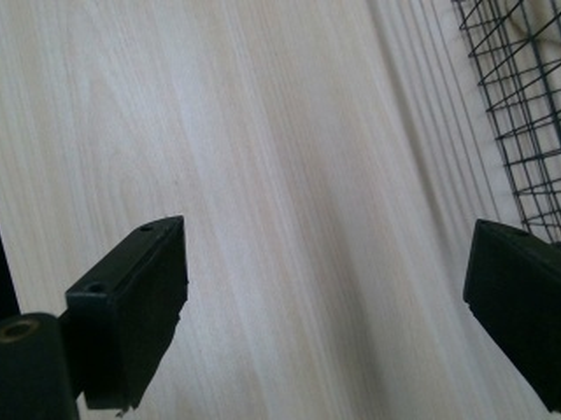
The distance between the lens and the spot at <72, 41> is 191mm.
From the viewpoint of this photo, the spot at <400, 392> is 173mm away.
By my estimate, the spot at <355, 361> is 175mm from the camera.
From the viewpoint of this photo, the spot at <405, 378> is 173mm away.
The spot at <363, 340> appears at a camera distance of 175mm.
In this image, the depth of the spot at <181, 20> is roughly 186mm.
